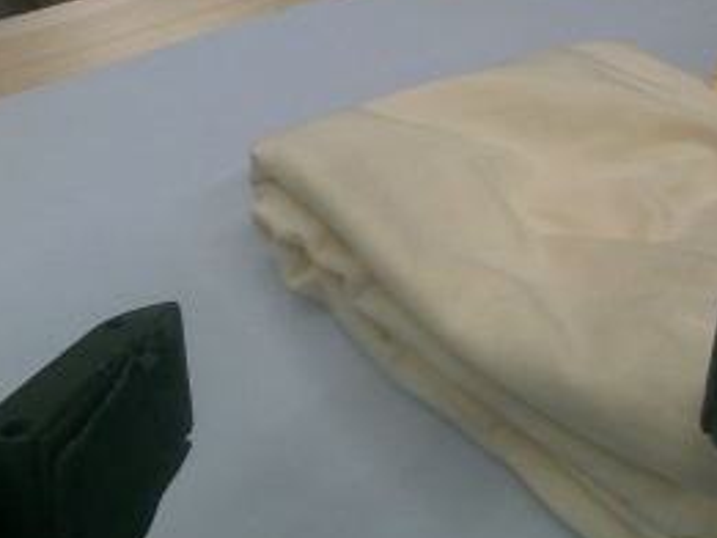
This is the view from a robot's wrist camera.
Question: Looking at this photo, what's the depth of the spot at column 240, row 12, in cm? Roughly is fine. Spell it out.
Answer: Thirty-four centimetres.

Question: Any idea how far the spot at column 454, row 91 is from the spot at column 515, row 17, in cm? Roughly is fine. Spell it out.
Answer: Twelve centimetres.

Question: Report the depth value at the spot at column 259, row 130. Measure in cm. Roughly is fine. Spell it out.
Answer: Twenty-five centimetres.

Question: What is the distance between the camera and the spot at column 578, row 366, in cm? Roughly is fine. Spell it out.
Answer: Thirteen centimetres.

